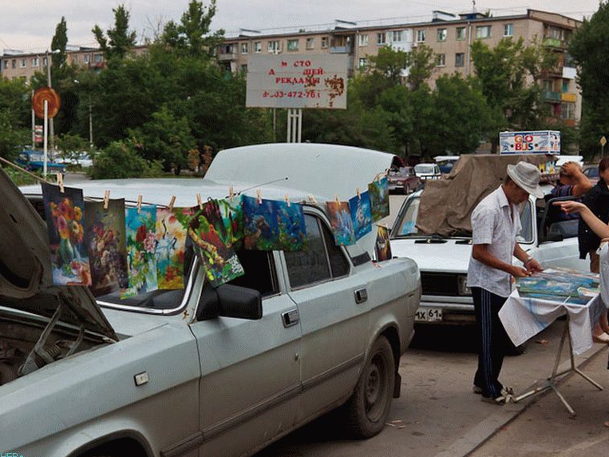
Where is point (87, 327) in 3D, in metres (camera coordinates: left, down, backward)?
(0.98, 0.45, -3.71)

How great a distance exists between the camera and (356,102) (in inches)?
2324

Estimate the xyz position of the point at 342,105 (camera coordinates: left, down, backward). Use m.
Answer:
(-1.06, -3.38, -22.62)

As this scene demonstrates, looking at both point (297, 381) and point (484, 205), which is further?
point (484, 205)

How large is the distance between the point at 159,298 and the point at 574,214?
6.82 metres

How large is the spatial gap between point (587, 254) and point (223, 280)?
273 inches

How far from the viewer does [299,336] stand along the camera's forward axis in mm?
4700

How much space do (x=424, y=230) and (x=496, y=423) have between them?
3.78m

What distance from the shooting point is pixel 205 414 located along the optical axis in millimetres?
3885

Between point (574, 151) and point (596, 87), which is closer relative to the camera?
point (596, 87)

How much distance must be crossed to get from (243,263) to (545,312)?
107 inches

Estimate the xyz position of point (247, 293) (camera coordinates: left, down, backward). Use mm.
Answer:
(276, 316, -3991)

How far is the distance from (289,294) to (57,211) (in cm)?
181

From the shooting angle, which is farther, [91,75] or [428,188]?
[91,75]

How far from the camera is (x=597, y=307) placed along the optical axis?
633 centimetres

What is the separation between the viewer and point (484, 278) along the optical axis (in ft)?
21.6

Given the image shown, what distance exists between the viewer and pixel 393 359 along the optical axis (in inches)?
242

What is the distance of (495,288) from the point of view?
6.56 metres

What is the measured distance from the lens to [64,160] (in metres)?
20.7

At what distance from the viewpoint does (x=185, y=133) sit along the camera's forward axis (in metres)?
25.7

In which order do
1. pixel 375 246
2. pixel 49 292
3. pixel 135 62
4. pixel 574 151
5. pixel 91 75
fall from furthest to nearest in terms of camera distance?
pixel 574 151, pixel 91 75, pixel 135 62, pixel 375 246, pixel 49 292

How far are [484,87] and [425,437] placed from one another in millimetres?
67850

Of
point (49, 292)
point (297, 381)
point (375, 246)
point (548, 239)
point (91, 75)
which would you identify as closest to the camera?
point (49, 292)
